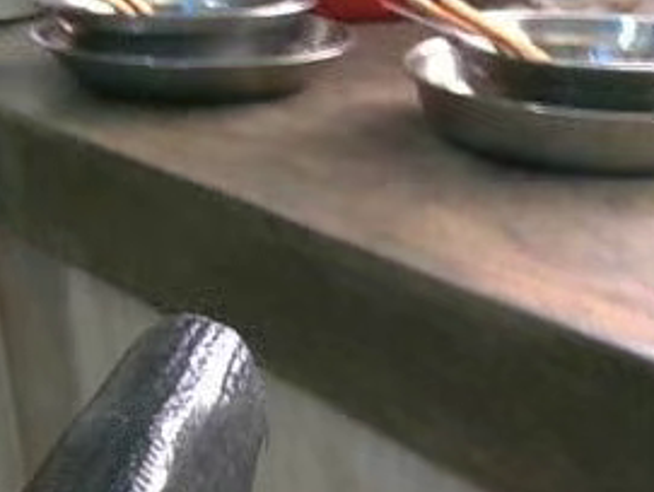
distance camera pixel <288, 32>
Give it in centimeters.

57.0 cm

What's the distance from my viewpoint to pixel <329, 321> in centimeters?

39.6 cm

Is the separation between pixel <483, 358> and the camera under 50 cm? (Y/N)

Y

